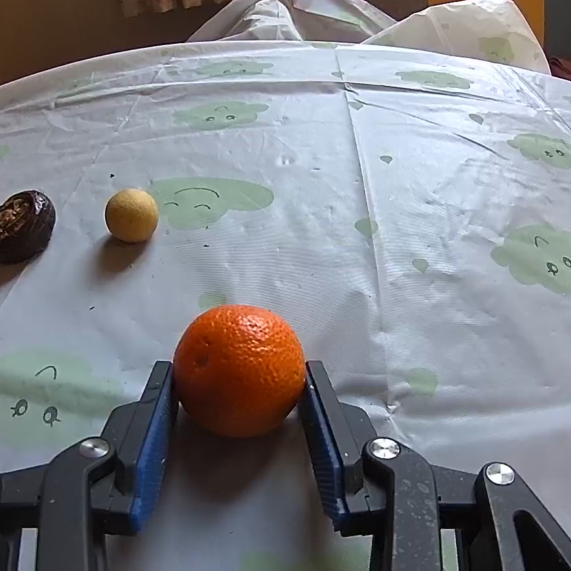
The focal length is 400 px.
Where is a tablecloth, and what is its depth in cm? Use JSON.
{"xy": [466, 205], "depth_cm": 17.7}
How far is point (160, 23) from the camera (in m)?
1.02
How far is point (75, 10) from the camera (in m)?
1.01
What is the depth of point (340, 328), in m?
0.14
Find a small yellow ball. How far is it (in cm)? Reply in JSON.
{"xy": [131, 215], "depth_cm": 17.3}
